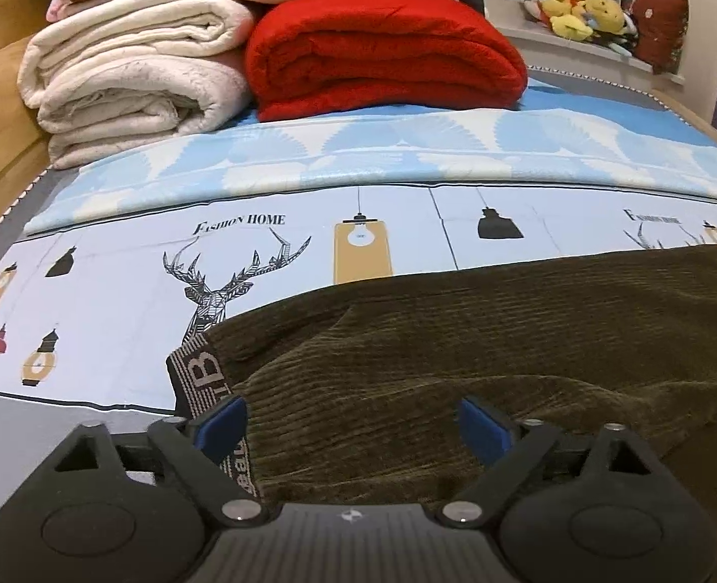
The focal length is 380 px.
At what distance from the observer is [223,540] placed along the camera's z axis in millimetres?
49

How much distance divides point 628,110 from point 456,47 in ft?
2.134

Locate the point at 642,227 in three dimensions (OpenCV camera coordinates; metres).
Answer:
(0.409, -0.098, 0.423)

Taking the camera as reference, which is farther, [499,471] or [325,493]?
[325,493]

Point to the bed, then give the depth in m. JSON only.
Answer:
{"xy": [112, 294], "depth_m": 0.382}

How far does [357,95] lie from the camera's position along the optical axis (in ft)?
2.179

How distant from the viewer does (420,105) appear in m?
0.682

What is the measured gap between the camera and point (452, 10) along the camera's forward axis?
0.569m

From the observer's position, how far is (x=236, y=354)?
28.3 cm

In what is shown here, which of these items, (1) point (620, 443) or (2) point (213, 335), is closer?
(1) point (620, 443)

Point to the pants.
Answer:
[491, 355]

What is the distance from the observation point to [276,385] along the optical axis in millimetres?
261

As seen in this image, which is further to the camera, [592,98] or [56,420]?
[592,98]

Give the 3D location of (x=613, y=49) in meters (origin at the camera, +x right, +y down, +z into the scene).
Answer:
(0.952, -0.918, 0.936)

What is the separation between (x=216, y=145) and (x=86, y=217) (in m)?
0.270

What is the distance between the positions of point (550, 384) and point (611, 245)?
267 millimetres

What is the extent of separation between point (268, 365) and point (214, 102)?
1.835ft

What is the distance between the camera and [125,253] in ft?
1.426

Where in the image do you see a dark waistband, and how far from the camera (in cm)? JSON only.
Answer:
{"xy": [196, 376], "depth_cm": 26.4}

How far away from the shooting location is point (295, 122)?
2.179 ft
